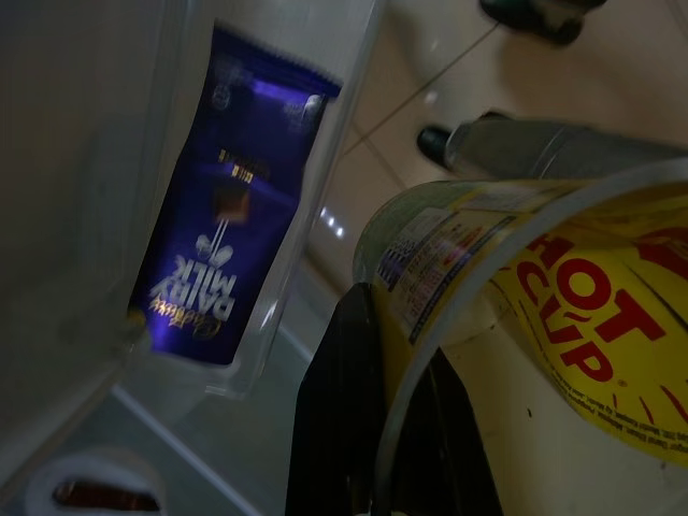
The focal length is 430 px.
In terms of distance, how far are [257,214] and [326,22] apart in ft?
0.287

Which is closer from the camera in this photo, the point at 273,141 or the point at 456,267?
the point at 456,267

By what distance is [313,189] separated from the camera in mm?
200

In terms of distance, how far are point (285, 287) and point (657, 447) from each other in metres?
0.143

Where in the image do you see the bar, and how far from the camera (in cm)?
[232,246], 18.3 cm

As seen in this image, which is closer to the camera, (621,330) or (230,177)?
(621,330)

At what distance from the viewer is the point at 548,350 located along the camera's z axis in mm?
125

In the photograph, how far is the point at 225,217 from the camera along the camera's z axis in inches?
7.18

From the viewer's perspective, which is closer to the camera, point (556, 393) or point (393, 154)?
point (556, 393)

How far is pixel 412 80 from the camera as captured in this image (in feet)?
2.500

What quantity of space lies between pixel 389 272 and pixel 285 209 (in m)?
0.119

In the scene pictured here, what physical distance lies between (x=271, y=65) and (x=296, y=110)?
2.1 cm

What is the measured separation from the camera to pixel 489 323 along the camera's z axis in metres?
0.146

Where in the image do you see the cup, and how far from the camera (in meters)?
(559, 355), 0.123 meters

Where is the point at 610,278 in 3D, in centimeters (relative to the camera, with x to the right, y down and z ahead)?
(6.5, 0.5, 10.4)

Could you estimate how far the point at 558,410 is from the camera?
132mm

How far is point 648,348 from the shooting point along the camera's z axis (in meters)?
0.102

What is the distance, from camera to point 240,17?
18.0cm

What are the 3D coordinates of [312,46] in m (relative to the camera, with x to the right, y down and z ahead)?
(-0.012, -0.090, 0.185)
